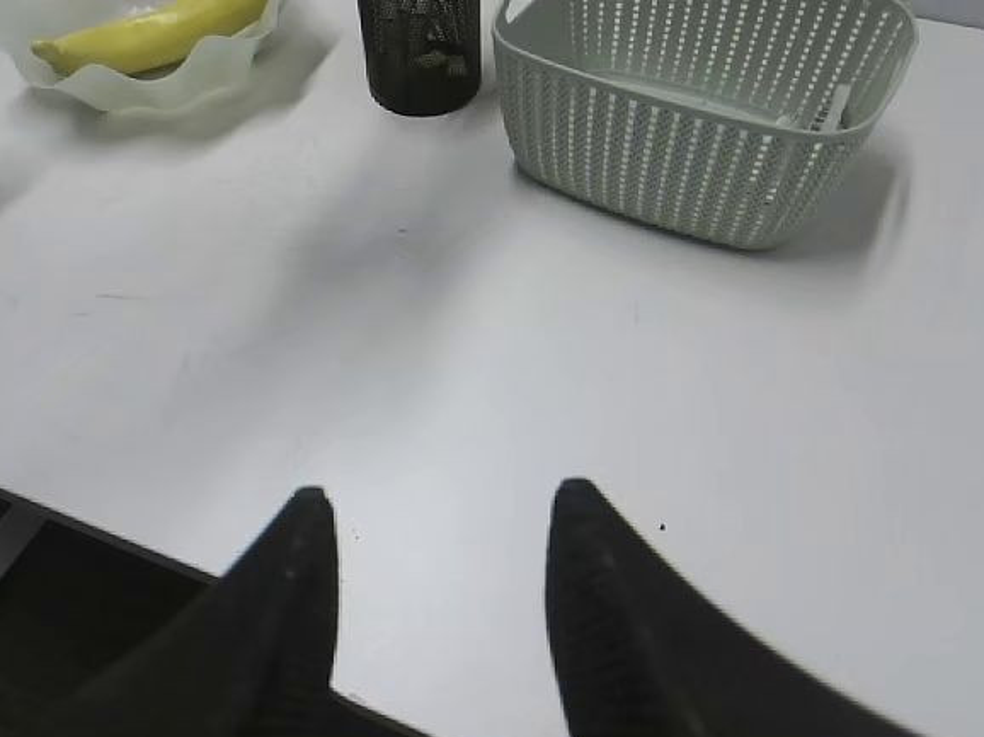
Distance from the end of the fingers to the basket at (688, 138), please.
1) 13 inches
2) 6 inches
1)
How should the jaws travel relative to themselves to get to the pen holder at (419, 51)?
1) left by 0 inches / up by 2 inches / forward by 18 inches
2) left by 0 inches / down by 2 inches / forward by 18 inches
1)
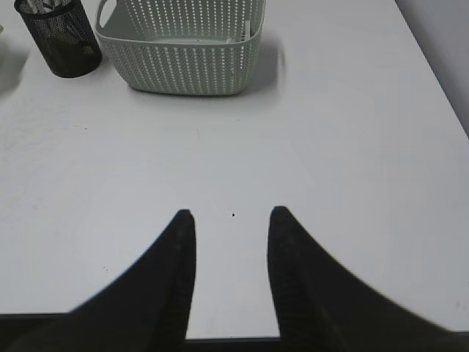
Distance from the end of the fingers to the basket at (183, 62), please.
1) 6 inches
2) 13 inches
2)
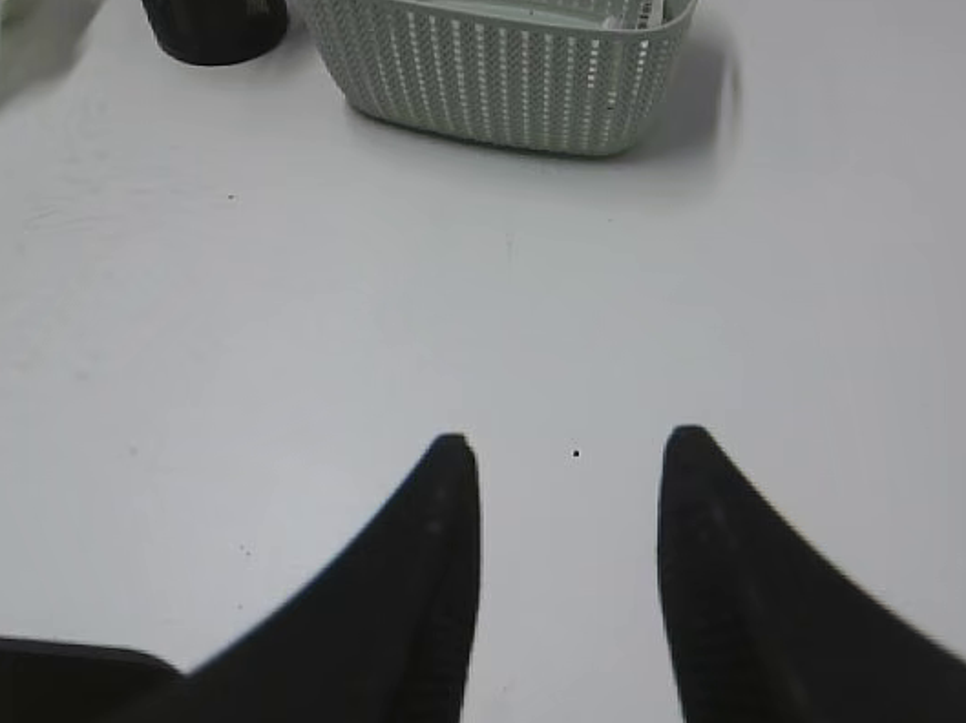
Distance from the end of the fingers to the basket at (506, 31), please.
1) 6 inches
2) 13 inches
2)
